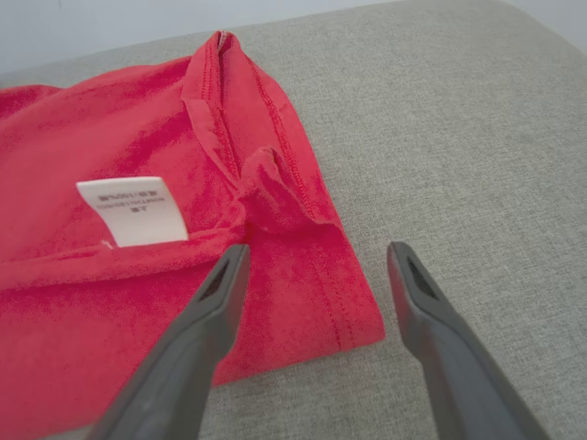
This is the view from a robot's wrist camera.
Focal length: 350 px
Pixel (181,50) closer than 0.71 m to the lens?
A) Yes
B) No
A) Yes
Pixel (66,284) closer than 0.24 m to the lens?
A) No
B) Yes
B) Yes
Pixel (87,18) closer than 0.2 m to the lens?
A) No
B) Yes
A) No
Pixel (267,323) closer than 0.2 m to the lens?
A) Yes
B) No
A) Yes
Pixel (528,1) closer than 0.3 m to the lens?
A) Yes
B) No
B) No
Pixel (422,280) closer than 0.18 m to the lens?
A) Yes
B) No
A) Yes
